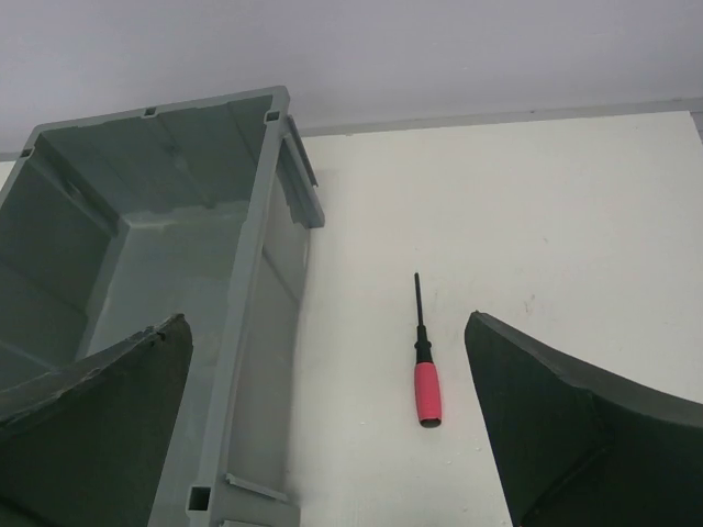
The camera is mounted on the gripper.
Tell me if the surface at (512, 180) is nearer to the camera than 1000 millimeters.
Yes
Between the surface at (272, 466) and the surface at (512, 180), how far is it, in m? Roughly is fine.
Around 0.40 meters
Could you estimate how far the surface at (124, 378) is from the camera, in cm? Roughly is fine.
Around 10 centimeters
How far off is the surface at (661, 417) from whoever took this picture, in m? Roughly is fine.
Around 0.07 meters
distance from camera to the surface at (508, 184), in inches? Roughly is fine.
Around 22 inches
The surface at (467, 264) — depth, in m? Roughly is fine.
Around 0.50 meters
